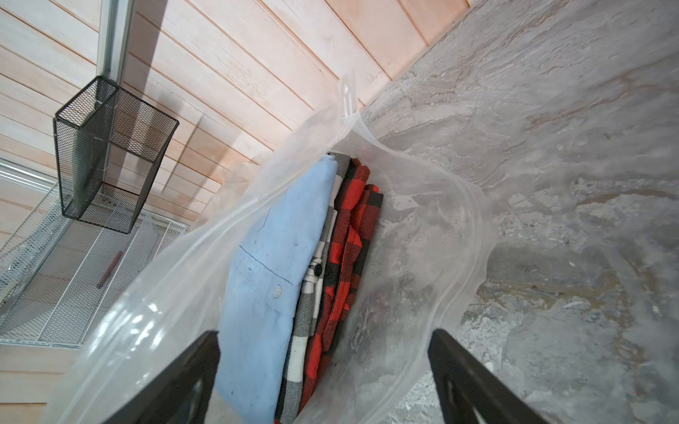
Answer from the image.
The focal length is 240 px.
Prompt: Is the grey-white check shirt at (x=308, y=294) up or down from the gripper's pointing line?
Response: down

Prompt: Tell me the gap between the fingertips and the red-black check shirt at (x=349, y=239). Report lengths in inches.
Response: 6.6 in

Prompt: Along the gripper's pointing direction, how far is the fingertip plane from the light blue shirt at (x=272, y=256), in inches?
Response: 5.8 in

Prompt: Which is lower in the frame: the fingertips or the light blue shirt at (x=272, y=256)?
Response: the fingertips

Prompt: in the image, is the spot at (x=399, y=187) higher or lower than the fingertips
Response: higher

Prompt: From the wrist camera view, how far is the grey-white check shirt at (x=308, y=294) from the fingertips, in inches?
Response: 6.0 in

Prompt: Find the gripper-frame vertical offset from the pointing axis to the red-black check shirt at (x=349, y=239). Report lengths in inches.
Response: down by 2.2 in

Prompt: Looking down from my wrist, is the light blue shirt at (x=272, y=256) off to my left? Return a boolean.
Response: true

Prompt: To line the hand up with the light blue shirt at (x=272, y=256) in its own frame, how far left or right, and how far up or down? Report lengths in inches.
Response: left by 2.4 in / down by 2.8 in

